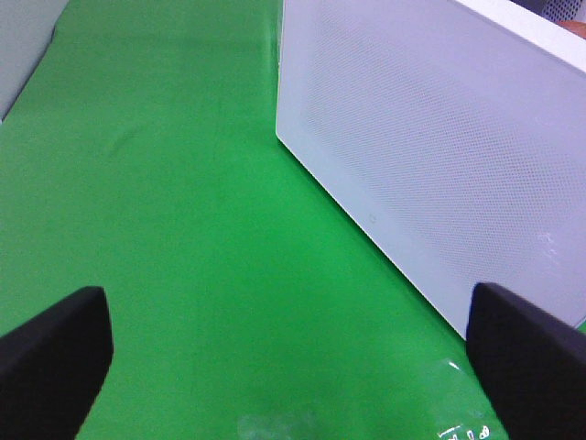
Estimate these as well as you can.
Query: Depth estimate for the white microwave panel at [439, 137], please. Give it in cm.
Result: 32.0 centimeters
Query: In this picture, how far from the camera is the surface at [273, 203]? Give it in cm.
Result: 49.8 centimeters
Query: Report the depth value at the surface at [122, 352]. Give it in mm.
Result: 379 millimeters
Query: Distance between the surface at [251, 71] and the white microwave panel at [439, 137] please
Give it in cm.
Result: 41.6 centimeters
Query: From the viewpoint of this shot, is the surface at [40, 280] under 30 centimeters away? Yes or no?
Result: no
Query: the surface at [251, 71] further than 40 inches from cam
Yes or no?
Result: no
